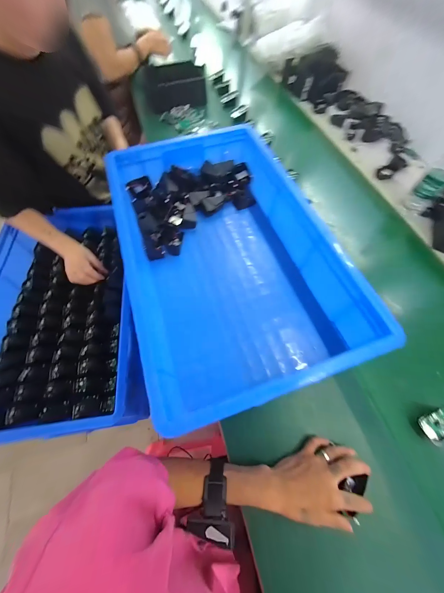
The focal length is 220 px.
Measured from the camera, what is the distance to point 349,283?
1.286 ft

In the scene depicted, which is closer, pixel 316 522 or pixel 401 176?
pixel 316 522

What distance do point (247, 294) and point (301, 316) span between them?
13.4 centimetres

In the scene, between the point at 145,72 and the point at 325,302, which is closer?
the point at 325,302

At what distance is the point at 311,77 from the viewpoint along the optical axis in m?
0.948

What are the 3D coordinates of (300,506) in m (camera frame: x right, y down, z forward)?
(0.115, 0.310, 0.318)

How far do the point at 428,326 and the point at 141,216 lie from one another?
869 mm

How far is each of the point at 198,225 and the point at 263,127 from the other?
1030 mm

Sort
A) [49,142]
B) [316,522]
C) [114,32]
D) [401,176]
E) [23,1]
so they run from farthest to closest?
1. [114,32]
2. [401,176]
3. [49,142]
4. [23,1]
5. [316,522]

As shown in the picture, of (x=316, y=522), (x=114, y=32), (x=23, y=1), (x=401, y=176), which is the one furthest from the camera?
(x=114, y=32)

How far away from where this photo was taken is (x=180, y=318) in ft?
1.641

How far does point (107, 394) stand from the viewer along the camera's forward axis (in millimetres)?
539

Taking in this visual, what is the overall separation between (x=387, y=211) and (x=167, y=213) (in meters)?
0.692

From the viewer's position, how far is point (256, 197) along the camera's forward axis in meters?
0.652

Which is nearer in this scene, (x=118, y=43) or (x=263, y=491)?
(x=263, y=491)

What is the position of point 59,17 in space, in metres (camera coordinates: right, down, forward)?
(-0.327, -0.561, 0.433)

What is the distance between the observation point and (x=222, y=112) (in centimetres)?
94.3

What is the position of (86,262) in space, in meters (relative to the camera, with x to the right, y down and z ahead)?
(-0.366, -0.091, 0.583)

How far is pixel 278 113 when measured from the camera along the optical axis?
3.749 ft

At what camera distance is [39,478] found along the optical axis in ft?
2.920

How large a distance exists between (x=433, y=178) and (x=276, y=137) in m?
0.860

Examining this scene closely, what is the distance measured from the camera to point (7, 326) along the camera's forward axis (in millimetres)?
597

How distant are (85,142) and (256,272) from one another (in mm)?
649
